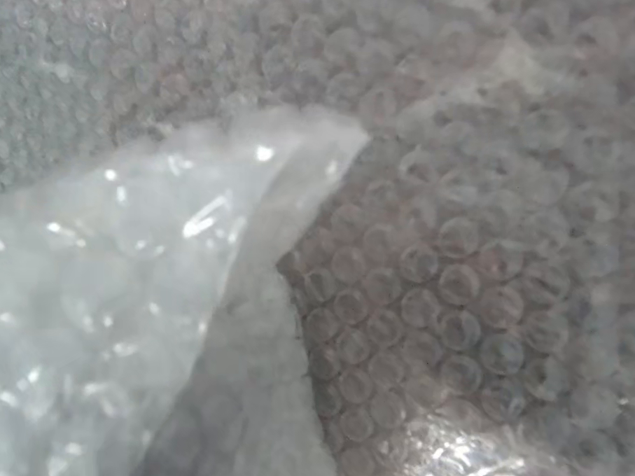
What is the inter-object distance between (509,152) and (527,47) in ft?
0.07

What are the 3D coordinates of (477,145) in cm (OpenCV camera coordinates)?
(3.8, -2.1, 12.3)

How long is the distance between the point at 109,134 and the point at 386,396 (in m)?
0.12

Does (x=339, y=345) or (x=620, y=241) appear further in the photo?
(x=339, y=345)

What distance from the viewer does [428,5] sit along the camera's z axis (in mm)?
124

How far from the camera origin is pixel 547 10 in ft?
0.38

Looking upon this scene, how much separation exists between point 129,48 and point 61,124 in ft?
0.13

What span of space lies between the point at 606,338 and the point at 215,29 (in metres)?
0.13

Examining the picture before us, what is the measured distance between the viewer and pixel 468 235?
12.5cm

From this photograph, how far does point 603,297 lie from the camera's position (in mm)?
118

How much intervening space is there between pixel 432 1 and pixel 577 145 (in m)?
0.05

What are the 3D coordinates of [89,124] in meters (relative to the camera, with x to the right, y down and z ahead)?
(-0.082, -0.038, 0.159)

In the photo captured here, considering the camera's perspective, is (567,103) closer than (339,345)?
Yes

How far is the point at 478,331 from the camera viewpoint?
0.414 feet

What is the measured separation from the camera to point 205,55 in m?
0.14

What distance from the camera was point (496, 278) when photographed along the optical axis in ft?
0.41

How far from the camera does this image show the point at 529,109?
0.392 feet

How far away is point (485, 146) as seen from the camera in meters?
0.12

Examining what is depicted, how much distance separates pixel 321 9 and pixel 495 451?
0.12 metres

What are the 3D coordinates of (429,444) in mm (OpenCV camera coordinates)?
(29, 52, 132)
